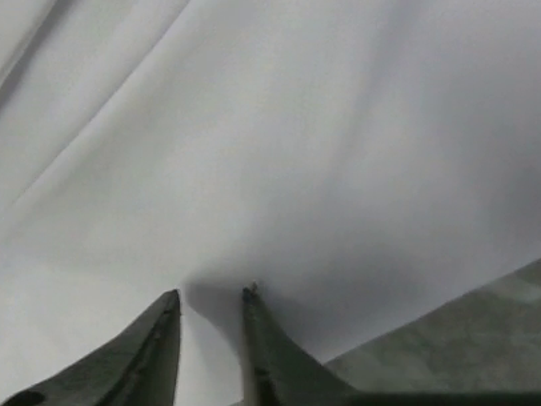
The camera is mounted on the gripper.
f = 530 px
pixel column 361, row 313 behind pixel column 461, row 131 (depth) (cm):
3
pixel column 185, row 364 behind pixel column 201, row 79 (depth) (cm):
5
pixel column 1, row 109 behind pixel column 476, row 101 (depth) (cm):
3
pixel column 493, row 254 camera distance (cm):
13
measured distance pixel column 201, row 79 to pixel column 493, row 254 (cm):
8
